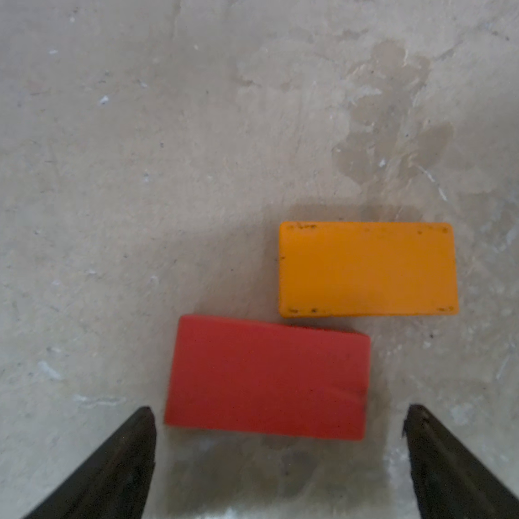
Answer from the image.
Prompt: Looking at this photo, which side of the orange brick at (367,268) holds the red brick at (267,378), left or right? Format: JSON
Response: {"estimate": "left"}

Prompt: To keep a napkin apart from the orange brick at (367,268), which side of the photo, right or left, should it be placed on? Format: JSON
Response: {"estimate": "left"}

